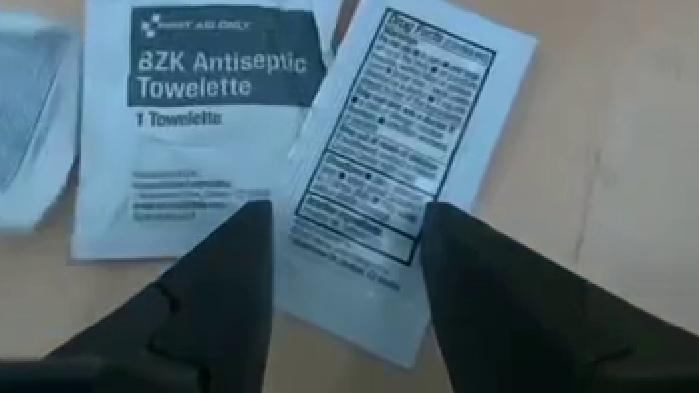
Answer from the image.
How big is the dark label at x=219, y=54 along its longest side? 33 millimetres.
